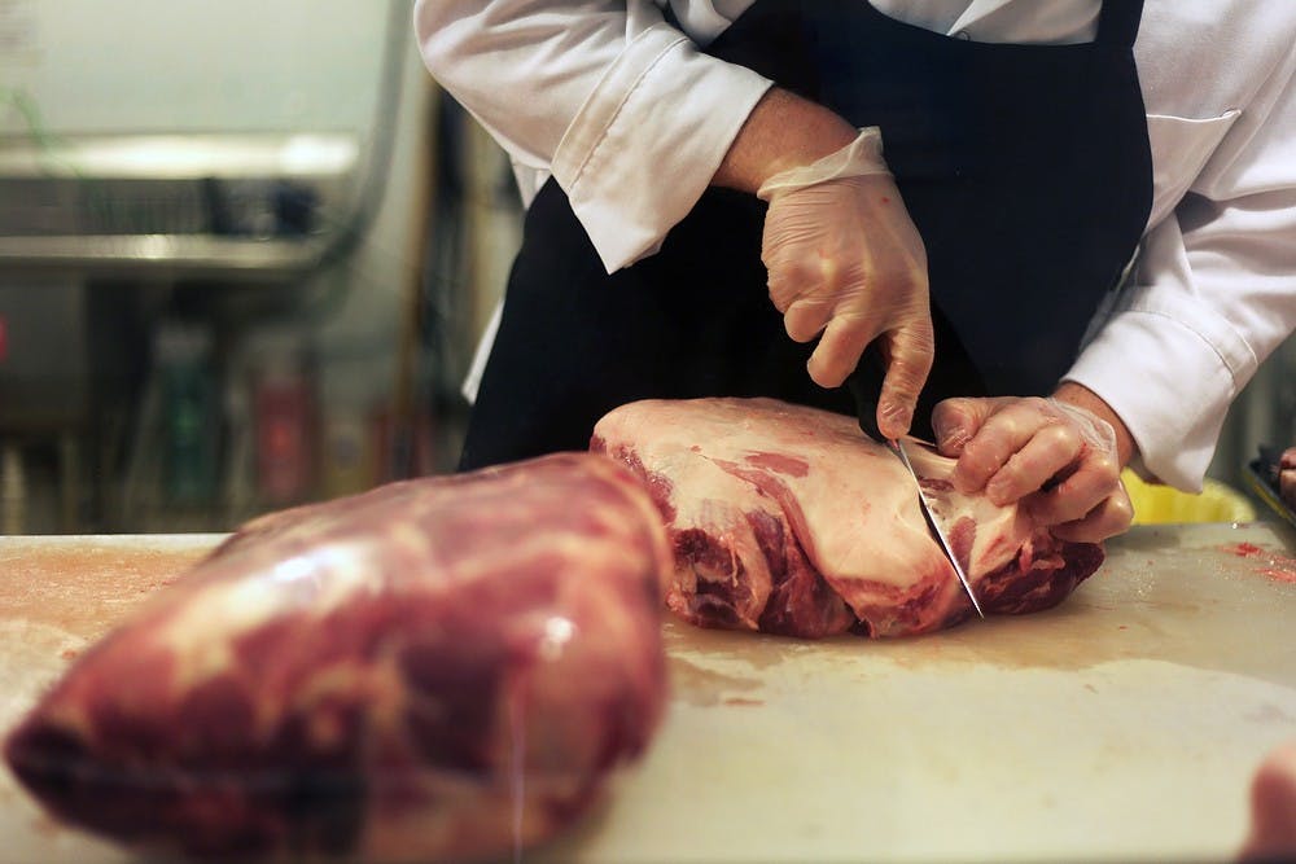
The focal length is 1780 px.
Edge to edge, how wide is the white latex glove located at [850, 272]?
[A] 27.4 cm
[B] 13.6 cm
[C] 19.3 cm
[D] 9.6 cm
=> D
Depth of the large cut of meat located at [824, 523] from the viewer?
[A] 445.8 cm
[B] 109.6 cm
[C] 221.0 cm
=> B
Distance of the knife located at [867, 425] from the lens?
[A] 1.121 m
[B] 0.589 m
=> A
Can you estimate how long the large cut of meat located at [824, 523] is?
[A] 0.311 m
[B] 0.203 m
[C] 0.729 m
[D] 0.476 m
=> A
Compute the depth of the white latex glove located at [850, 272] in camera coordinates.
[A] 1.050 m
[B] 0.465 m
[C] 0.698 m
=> A
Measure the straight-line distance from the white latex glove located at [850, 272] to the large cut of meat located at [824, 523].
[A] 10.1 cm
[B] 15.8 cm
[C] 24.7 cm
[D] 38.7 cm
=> B
